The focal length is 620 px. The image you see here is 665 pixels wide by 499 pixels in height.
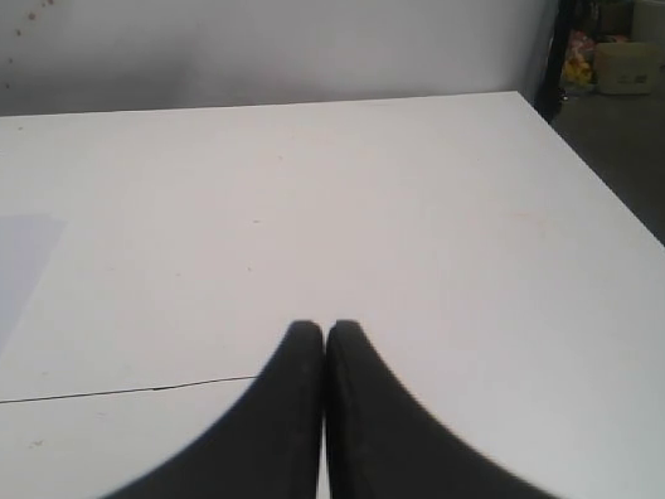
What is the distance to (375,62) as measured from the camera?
720 millimetres

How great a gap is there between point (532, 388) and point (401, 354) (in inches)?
2.91

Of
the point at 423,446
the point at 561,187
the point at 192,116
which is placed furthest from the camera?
the point at 192,116

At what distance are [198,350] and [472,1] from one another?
52.1 cm

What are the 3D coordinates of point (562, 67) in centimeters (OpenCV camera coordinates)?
(28.6, -22.7, 77.8)

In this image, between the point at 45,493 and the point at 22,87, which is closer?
the point at 45,493

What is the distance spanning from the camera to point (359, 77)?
28.71 inches

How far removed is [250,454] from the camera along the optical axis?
0.070 metres

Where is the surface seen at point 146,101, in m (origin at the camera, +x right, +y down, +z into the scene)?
(-0.221, -0.176, 0.730)

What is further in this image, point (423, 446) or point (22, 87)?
point (22, 87)

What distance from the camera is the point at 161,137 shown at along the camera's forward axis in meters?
0.610

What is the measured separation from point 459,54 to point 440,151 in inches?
7.78

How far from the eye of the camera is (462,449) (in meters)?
0.074

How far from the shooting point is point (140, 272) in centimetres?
43.4

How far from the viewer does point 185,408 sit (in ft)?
1.107

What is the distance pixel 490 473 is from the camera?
0.068m

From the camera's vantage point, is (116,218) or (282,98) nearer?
(116,218)

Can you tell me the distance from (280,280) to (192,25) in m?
0.391

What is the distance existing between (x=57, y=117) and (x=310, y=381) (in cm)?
64.6

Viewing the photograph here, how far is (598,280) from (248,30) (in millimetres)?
463

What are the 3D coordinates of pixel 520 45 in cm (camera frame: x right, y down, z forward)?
(22.0, -23.8, 72.7)

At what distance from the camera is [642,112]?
2.502 meters

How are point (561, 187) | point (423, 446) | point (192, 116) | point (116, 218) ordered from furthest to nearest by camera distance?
point (192, 116), point (561, 187), point (116, 218), point (423, 446)
